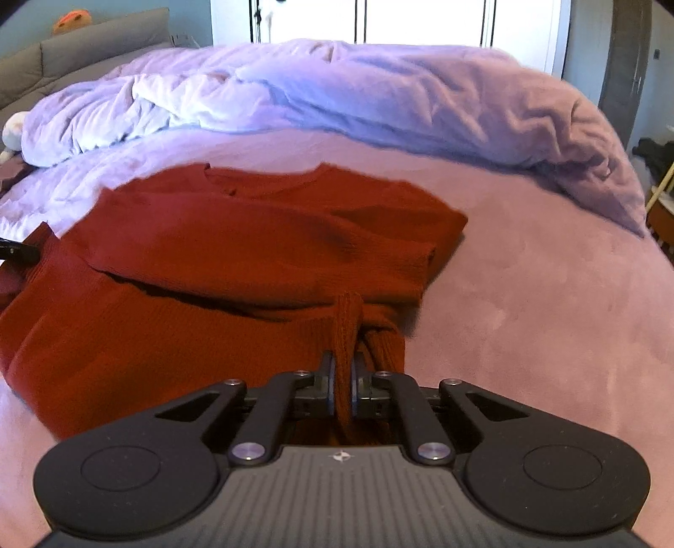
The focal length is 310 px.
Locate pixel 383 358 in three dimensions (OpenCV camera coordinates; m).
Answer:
(0.020, 0.036, 0.150)

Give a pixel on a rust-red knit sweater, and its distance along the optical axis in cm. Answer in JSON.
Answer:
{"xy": [236, 253], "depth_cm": 23.5}

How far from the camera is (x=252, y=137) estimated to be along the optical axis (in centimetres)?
50.5

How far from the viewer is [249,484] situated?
4.6 cm

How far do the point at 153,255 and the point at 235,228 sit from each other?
0.074 meters

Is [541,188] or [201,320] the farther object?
[541,188]

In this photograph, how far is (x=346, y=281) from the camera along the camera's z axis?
0.196m

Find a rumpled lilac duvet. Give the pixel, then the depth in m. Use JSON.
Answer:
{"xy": [337, 93], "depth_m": 0.448}

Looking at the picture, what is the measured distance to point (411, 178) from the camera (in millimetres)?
361

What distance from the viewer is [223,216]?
26.4 centimetres

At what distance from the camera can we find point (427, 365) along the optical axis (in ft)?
0.589

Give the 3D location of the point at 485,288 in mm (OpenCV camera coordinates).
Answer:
(111, 4, 226)

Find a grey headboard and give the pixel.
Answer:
[84,42]

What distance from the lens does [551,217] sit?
0.996ft

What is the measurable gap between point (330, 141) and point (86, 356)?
17.50 inches

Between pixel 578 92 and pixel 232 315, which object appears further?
pixel 578 92

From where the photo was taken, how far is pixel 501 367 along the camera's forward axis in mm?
175

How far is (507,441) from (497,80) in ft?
1.517

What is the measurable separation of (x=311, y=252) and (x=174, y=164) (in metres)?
0.368

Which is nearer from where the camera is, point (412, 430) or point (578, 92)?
point (412, 430)
